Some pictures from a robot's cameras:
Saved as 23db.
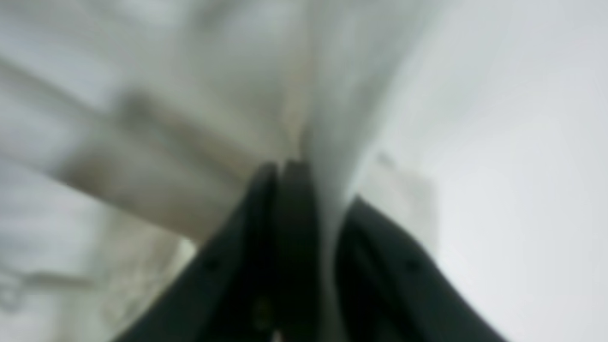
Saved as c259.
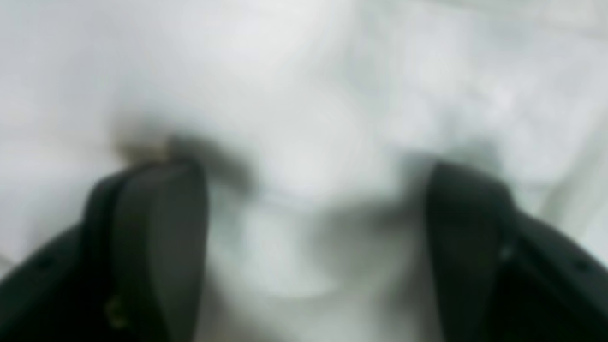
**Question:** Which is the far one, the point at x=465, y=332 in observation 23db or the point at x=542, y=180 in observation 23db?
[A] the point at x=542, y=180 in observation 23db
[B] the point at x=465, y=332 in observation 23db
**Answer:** [A]

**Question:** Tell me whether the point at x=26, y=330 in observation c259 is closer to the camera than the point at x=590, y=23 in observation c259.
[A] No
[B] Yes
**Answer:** [B]

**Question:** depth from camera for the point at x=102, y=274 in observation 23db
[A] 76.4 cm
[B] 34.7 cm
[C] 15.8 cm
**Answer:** [C]

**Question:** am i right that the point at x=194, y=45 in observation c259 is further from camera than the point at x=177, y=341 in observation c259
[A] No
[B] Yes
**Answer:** [B]

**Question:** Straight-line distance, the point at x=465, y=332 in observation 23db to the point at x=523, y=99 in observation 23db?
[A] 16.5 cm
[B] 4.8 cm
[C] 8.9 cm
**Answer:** [A]

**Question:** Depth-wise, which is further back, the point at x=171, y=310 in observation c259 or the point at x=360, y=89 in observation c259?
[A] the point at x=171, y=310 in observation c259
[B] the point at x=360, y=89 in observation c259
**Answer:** [B]

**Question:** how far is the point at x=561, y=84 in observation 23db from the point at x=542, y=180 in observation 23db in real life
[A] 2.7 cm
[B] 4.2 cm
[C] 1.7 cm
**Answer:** [B]

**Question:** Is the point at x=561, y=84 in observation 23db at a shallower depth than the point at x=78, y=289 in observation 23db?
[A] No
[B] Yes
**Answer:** [A]

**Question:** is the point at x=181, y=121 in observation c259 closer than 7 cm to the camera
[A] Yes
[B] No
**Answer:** [B]

